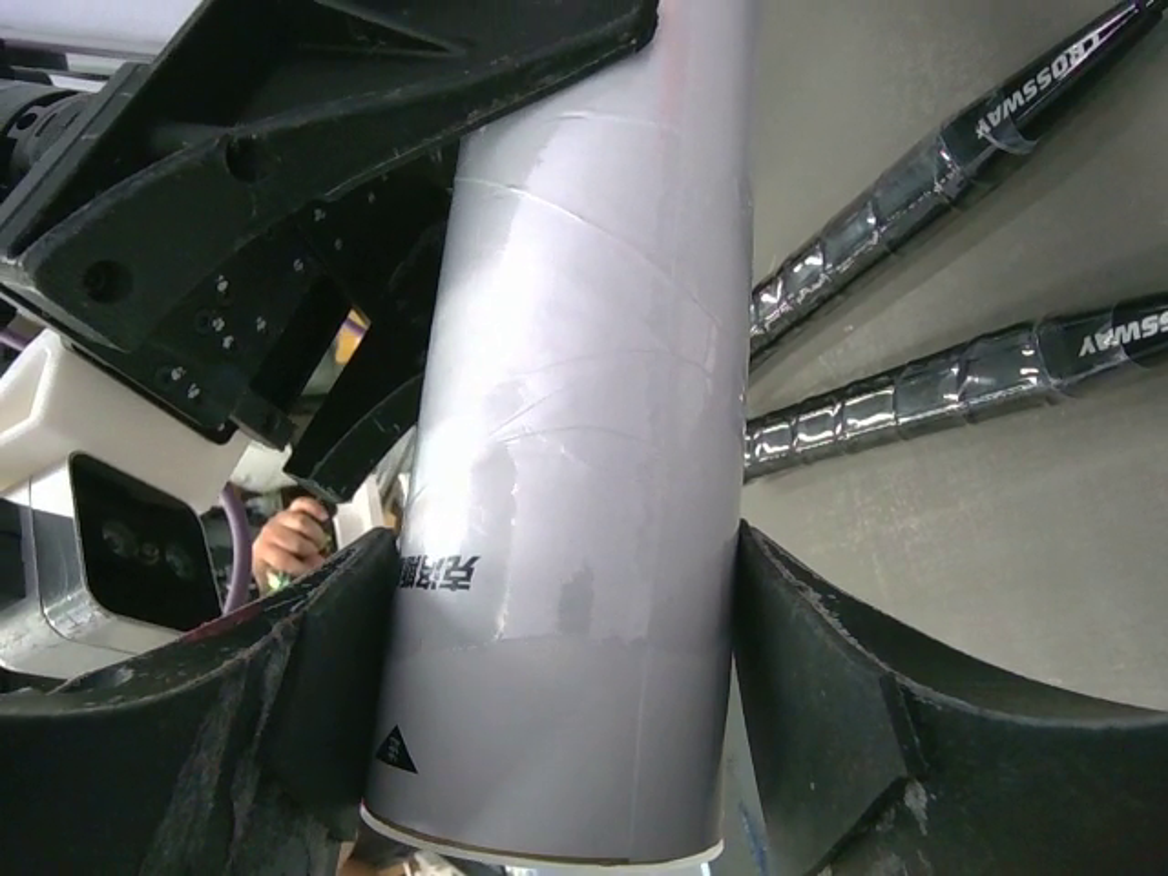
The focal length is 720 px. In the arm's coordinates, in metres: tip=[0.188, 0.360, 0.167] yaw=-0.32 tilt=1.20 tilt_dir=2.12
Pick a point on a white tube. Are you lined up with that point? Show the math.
White tube: at (550, 730)
Spot straight below the gripper: (1015, 461)
Error right in the picture ~ 0.044 m (measured parallel to the ground, though from here the point appears left of the landing spot)
Error up in the picture ~ -0.011 m
Picture right, in the arm's axes = (cos(yaw), sin(yaw)) = (cos(-0.32), sin(-0.32)) = (0.949, -0.315)
Picture up, in the arm's axes = (-sin(yaw), cos(yaw)) = (0.315, 0.949)
Move = error right * picture right + error up * picture up = 0.044 * (0.949, -0.315) + (-0.011) * (0.315, 0.949) = (0.038, -0.024) m
Target = tip + move = (0.188, 0.360) + (0.038, -0.024) = (0.226, 0.336) m
Distance to move = sqrt(0.038**2 + (-0.024)**2) = 0.045 m
Lined up (within 0.02 m)? 0.045 >= 0.02, so no
